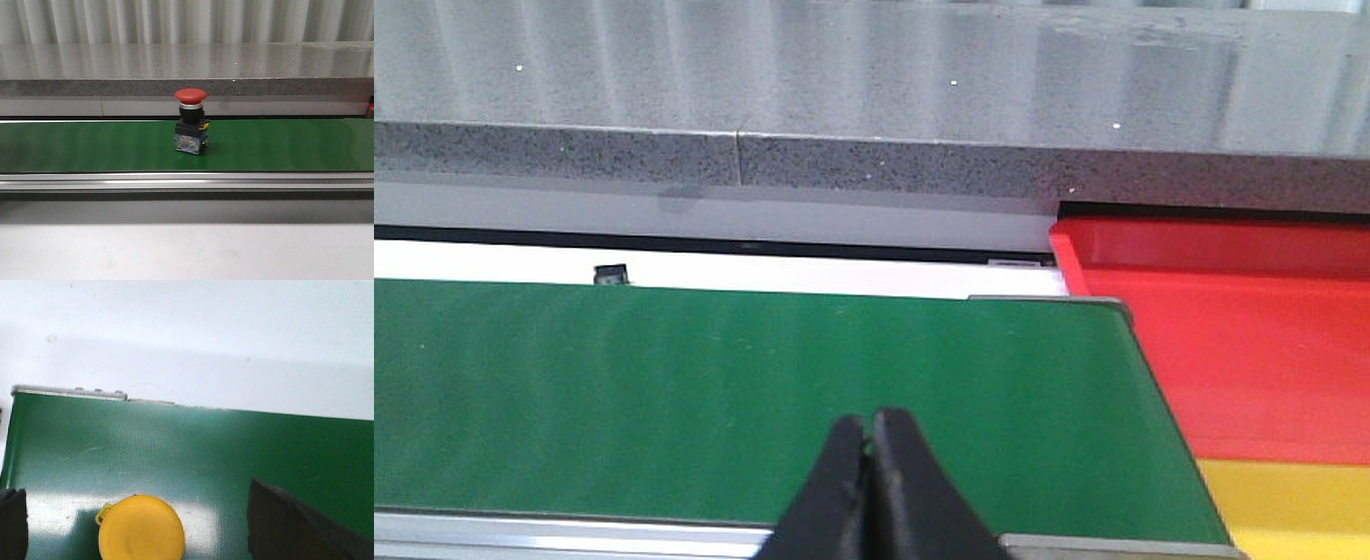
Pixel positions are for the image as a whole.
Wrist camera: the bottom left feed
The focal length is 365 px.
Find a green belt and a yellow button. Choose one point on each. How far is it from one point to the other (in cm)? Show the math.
Green belt: at (232, 457), depth ≈ 24.1 cm
Yellow button: at (140, 540), depth ≈ 14.2 cm
Offset across the image ≈ 6.6 cm
Depth offset = 24.1 - 14.2 = 9.9 cm
Total distance = sqrt(offset across the image^2 + depth offset^2) = sqrt(6.6^2 + 9.9^2) = 11.9 cm
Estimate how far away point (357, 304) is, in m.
0.352
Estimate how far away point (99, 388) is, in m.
0.319
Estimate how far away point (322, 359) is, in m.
0.335
